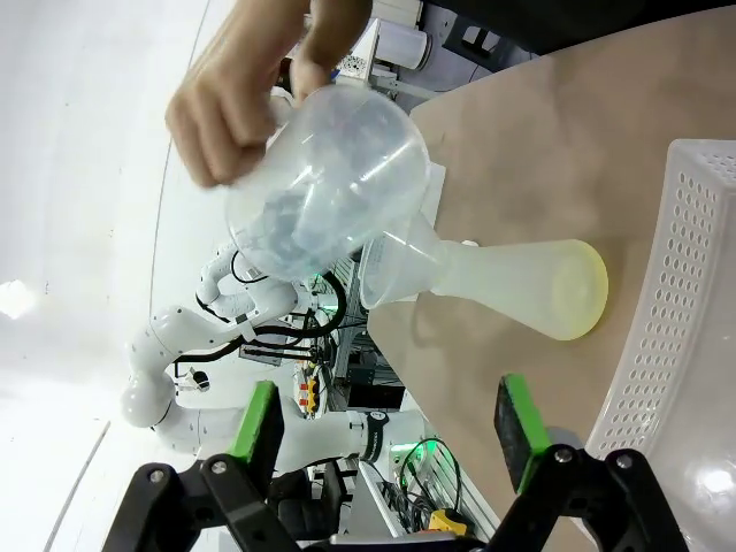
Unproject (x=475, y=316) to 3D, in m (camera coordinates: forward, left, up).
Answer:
(0.596, -0.154, -0.052)

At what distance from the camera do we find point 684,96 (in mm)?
273

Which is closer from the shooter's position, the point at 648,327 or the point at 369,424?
the point at 648,327

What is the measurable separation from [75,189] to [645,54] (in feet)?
14.516

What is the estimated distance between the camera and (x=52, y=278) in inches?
134.62

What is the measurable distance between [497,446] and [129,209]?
4108 mm

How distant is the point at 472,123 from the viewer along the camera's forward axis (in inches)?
26.62

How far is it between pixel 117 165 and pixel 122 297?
135.1 cm

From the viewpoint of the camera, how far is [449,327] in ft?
2.203

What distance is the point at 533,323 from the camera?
1.229 feet

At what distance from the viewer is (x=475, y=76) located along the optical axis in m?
2.337

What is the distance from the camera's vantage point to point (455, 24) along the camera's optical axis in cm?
180.4

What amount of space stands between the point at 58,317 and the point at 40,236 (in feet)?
2.911

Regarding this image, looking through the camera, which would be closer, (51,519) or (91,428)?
(51,519)

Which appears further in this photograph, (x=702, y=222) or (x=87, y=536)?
(x=87, y=536)

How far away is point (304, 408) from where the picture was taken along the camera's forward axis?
2.097 metres

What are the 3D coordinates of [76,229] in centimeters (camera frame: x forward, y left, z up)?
(341.7, 294.2, 51.7)
